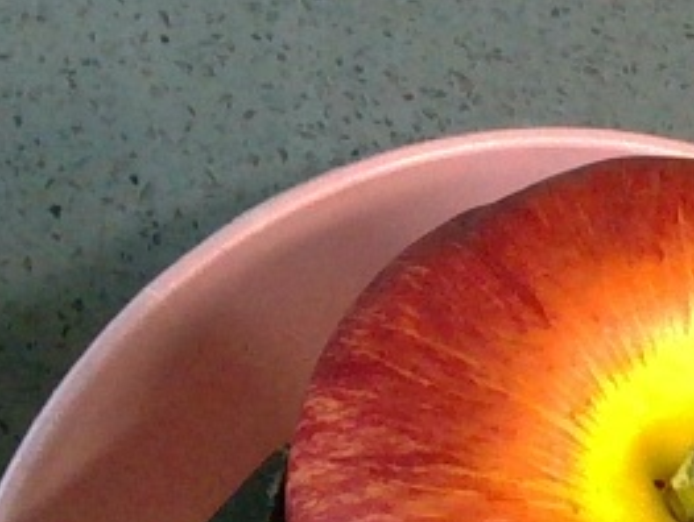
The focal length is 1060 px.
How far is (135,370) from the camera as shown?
0.403ft

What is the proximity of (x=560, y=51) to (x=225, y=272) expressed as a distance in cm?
11.3

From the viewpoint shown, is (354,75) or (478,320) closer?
(478,320)

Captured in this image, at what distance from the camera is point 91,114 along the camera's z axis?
0.206m

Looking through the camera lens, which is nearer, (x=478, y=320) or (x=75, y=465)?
(x=478, y=320)

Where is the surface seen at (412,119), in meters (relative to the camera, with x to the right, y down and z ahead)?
(0.013, -0.027, 0.206)

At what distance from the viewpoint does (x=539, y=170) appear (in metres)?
0.133

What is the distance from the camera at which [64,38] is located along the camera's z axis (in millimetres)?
215

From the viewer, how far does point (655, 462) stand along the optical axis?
3.17 inches

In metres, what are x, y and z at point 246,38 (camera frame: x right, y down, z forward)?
(-0.019, -0.044, 0.215)

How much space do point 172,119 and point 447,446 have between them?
5.40 inches

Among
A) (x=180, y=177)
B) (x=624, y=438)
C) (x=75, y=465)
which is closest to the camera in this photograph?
(x=624, y=438)

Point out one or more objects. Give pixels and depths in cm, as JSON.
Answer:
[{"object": "apple", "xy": [661, 502], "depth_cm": 7.9}]

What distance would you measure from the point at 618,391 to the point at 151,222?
0.418 ft

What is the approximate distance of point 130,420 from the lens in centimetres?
12.3

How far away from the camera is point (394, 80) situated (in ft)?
0.689

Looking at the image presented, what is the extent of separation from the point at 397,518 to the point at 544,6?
0.532 ft

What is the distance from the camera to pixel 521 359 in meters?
0.082
